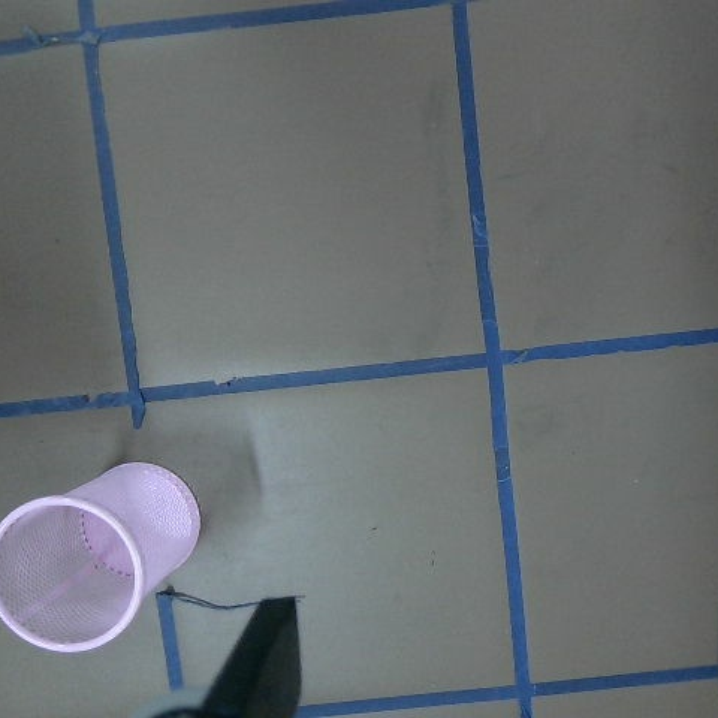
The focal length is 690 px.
> Does the TCP fall short of the cup located at (77,552) after 40 centimetres along its heading?
No
> Must the jaws be moved left so they line up with the cup located at (77,552)?
Yes
